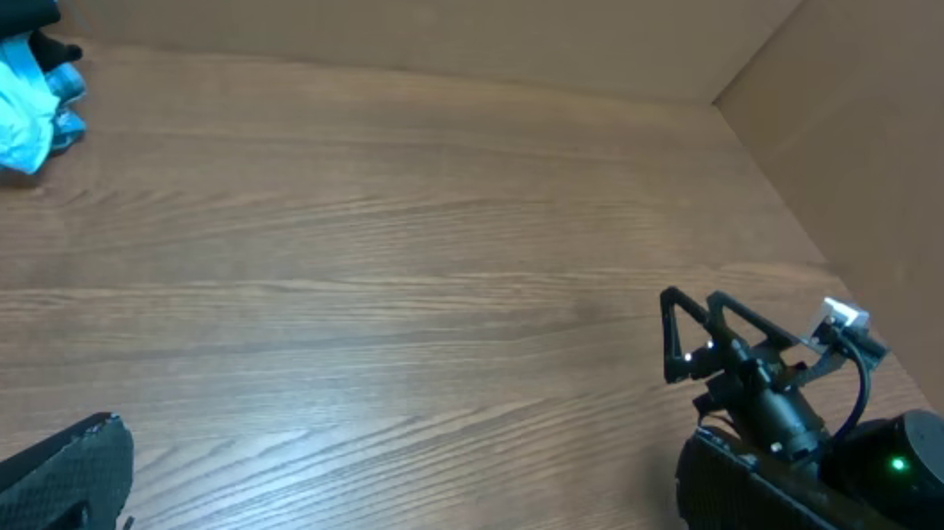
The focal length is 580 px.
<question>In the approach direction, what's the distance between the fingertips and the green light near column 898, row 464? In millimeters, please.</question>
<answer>204</answer>
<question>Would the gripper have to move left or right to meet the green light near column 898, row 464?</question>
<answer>right</answer>
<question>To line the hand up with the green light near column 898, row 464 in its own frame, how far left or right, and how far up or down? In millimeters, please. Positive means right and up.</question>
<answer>(322, -225)</answer>
